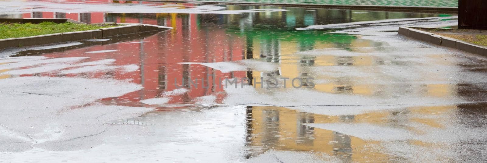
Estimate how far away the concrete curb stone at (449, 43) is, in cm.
1521.1
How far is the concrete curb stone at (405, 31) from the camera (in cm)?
1803.1
